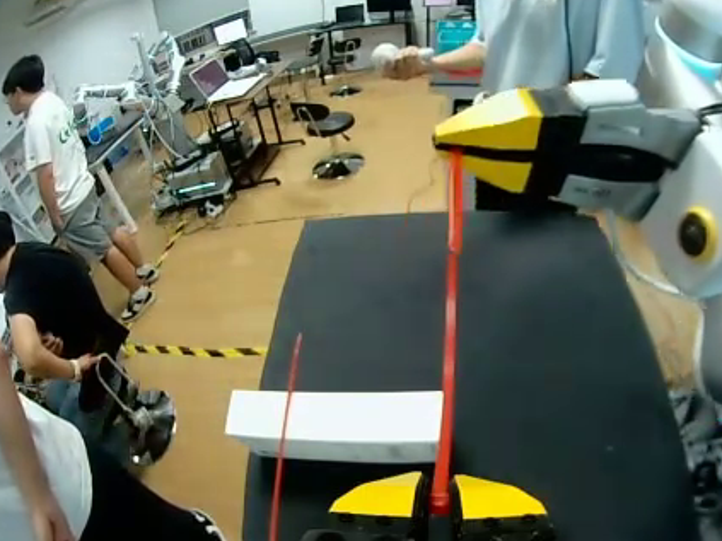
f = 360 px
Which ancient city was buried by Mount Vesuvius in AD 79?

Pompeii was buried by the eruption of Mount Vesuvius in AD 79.

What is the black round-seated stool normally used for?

Sitting on

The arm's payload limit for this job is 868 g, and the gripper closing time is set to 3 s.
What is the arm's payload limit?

The arm's payload limit is 868 g.

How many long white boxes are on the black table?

Just one

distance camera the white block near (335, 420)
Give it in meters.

~0.40 meters

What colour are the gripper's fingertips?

The gripper's fingertips are yellow.

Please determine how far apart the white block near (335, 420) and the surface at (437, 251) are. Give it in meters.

~0.42 meters

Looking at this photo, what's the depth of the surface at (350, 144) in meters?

~2.79 meters

